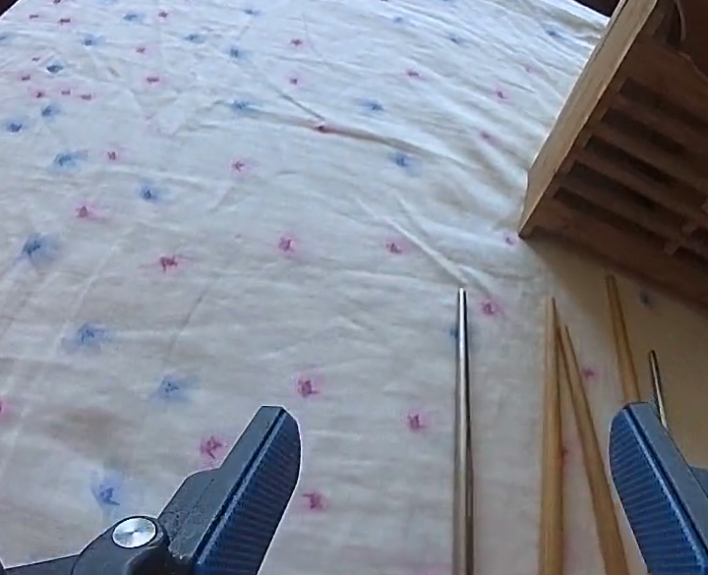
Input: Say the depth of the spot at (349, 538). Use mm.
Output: Looks like 175 millimeters.
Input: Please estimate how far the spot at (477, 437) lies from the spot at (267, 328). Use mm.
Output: 83 millimeters
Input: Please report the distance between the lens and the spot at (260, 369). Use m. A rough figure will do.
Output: Maybe 0.20 meters.
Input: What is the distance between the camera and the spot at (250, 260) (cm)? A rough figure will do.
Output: Its depth is about 23 centimeters.
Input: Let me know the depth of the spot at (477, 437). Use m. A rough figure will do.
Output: About 0.21 meters from the camera.
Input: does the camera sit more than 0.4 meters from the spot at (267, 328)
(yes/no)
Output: No
